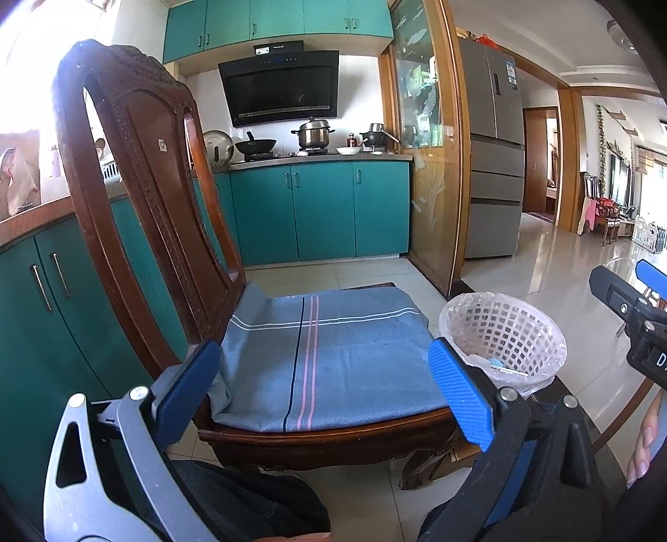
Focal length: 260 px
Query: Can you tell if the carved dark wooden chair at (137,175) is more than 10 centimetres away from the camera? Return a boolean.
Result: True
Query: Order the spot at pixel (427,101) and the black range hood at (283,93) by distance to the camera: which is closest?
Result: The spot at pixel (427,101).
Query: How far off is the blue striped cloth at (329,358) from whoever took this picture in centimeters?
Result: 44 centimetres.
